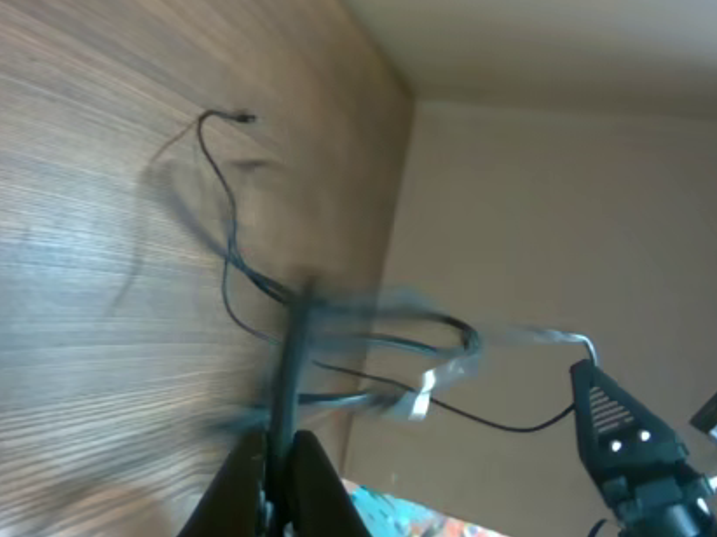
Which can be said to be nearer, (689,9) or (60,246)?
(60,246)

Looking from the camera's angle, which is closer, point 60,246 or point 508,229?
point 60,246

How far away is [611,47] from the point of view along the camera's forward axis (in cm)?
81.2

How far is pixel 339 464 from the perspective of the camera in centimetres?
115.2

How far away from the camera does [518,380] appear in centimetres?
107.7

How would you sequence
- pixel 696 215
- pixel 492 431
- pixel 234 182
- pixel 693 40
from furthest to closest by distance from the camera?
pixel 492 431 → pixel 696 215 → pixel 693 40 → pixel 234 182

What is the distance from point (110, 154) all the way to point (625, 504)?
46.7cm

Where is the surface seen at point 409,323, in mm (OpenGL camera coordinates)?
(95, -108, -1143)

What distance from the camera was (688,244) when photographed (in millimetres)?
1004

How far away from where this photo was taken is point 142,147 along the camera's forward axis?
1.526 ft

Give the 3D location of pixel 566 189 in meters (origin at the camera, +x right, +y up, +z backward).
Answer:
(0.367, 0.143, -1.065)

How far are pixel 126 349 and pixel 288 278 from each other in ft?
1.019

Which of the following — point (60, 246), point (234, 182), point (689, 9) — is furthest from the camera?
point (689, 9)

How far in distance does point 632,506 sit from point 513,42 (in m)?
0.639

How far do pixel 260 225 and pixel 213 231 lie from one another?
0.316 ft

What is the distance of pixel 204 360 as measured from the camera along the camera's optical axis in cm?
62.0

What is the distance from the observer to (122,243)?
467 mm

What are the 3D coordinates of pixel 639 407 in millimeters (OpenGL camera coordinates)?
(211, -105, -461)

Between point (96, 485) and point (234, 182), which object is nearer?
point (96, 485)

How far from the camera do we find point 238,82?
1.900 ft

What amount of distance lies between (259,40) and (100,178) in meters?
0.264

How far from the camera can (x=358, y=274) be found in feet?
3.393

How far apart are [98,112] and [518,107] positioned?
0.854 metres
